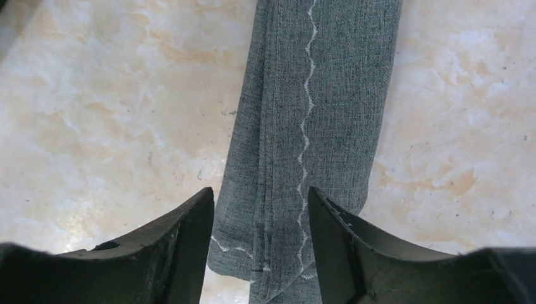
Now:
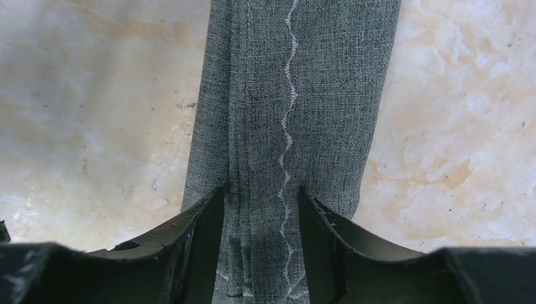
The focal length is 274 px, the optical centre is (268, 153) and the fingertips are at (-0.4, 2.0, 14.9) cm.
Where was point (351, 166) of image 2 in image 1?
[359, 165]
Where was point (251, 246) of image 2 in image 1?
[273, 230]
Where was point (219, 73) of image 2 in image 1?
[254, 88]
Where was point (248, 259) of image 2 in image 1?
[269, 241]
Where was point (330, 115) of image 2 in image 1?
[340, 121]
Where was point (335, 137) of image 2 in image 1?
[344, 139]
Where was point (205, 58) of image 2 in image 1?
[245, 77]
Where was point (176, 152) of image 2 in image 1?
[218, 149]
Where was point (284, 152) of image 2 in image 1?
[303, 151]
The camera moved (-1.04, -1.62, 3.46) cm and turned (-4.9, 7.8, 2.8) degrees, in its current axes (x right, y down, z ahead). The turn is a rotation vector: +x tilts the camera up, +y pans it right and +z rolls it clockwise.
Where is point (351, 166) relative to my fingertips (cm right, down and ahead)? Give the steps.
Match in image 1: (359, 165)
Lens distortion: small
With the camera's turn undone = (359, 165) rotated by (4.9, -7.8, -2.8) degrees = (319, 138)
Shift in x = 319 - 351 = -32 px
Pixels from centre = 319 - 268 = 51 px
Depth = (focal length × move right - pixels from centre × move ahead) / shift = (274 × (-1.04) - 51 × 3.46) / (-32) = (-284.96 - 176.46) / (-32) = -461.42 / (-32) = 14.4 cm
Right of the camera = (x - centre x) × depth / focal length = (351 - 268) × 14.4 / 274 = 4.4 cm
Down from the camera = (y - centre y) × depth / focal length = (166 - 153) × 14.4 / 274 = 0.7 cm
Offset = (right, down, depth) - fingertips = (4.4, 0.7, 14.4) - (-0.4, 2.0, 14.9) = (4.8, -1.3, -0.5) cm
Between the fingers? maybe
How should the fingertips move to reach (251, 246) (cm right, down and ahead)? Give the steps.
Match in image 1: (273, 230)
Lens distortion: small
With the camera's turn undone = (273, 230) rotated by (4.9, -7.8, -2.8) degrees = (239, 206)
Shift in y = 206 - 246 = -40 px
Pixels from centre = 206 - 153 = 53 px
Depth = (focal length × move down - pixels from centre × move ahead) / shift = (274 × (-1.62) - 53 × 3.46) / (-40) = (-443.88 - 183.38) / (-40) = -627.26 / (-40) = 15.7 cm
Right of the camera = (x - centre x) × depth / focal length = (251 - 268) × 15.7 / 274 = -1.0 cm
Down from the camera = (y - centre y) × depth / focal length = (246 - 153) × 15.7 / 274 = 5.3 cm
Offset = (right, down, depth) - fingertips = (-1.0, 5.3, 15.7) - (-0.4, 2.0, 14.9) = (-0.6, 3.3, 0.8) cm
Between the fingers? no
